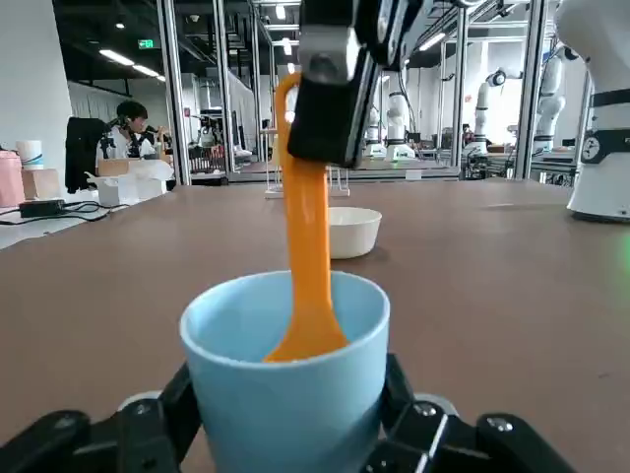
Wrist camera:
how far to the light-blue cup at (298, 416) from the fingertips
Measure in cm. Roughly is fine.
5cm
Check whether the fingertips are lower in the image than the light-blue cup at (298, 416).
no
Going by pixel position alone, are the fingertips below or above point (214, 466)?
above
